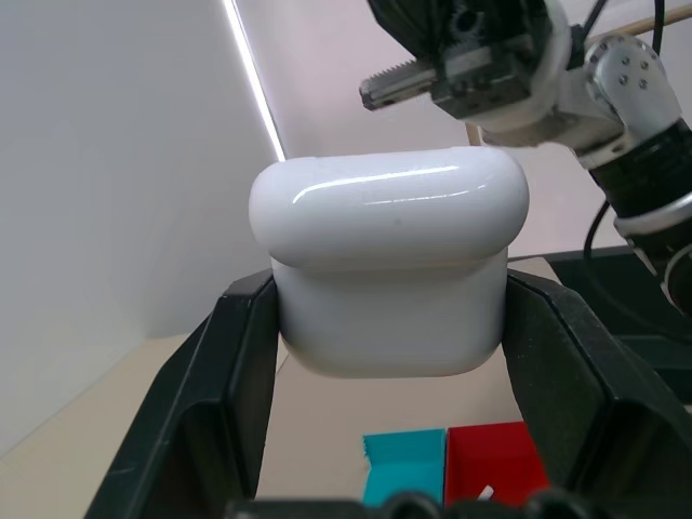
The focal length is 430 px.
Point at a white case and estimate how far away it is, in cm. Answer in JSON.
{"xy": [389, 260], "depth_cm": 7.8}
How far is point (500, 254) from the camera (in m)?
0.08
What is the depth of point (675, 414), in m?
0.06
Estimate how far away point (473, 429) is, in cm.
31.6
